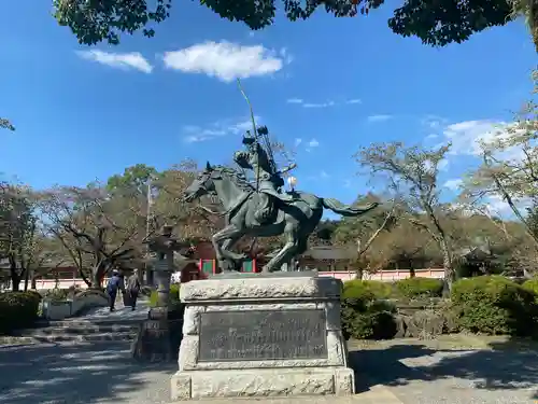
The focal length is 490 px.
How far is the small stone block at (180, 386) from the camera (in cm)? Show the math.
Edges: (180, 372), (180, 400)
Physical span ≈ 35.6 cm
Apparent span = 400 − 372 = 28 px
Distance from the camera = focal length × physical span / apparent span = 490 × 35.6 / 28 = 623.0 cm
